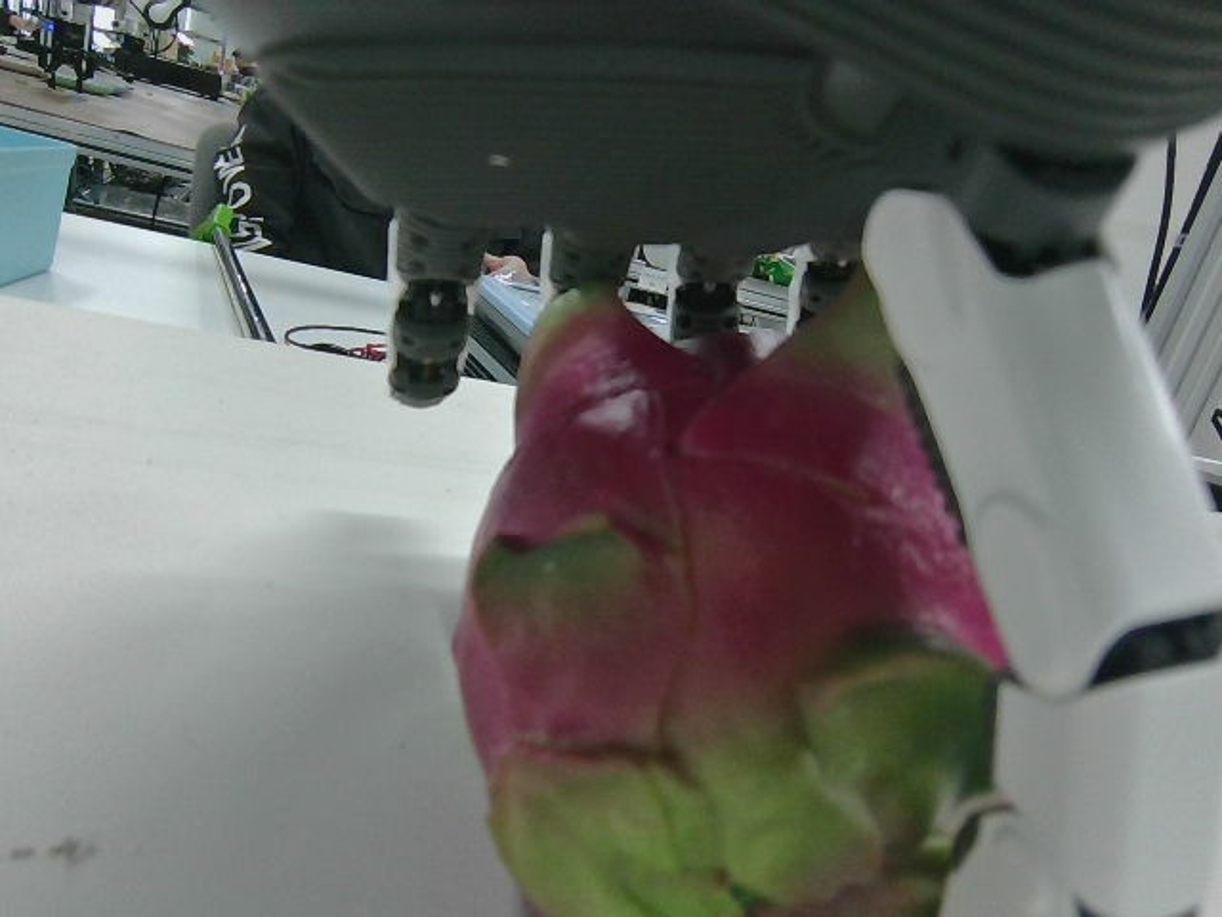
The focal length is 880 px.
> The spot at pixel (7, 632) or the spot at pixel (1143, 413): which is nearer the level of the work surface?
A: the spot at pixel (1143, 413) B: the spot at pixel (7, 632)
B
